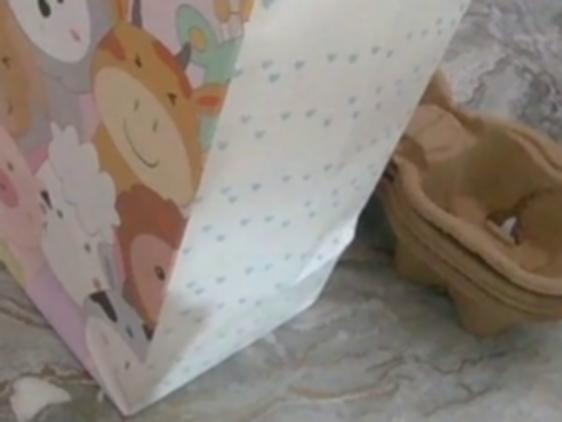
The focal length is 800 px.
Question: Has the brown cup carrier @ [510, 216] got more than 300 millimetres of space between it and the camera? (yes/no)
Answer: Yes

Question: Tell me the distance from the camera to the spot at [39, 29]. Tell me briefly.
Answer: The spot at [39, 29] sits about 263 millimetres away.

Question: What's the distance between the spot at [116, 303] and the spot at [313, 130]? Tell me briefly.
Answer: About 97 millimetres, straight-line.

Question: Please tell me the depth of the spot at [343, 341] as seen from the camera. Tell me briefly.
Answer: Maybe 369 millimetres.

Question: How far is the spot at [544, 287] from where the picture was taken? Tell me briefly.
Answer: Looks like 336 millimetres.

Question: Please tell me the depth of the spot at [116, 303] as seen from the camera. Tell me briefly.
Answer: It's about 286 millimetres away.

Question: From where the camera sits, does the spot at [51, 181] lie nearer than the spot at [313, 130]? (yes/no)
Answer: No

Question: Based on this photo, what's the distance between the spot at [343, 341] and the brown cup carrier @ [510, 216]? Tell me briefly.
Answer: Somewhere around 121 millimetres.

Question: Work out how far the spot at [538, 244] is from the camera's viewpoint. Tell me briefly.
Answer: Close to 414 millimetres.

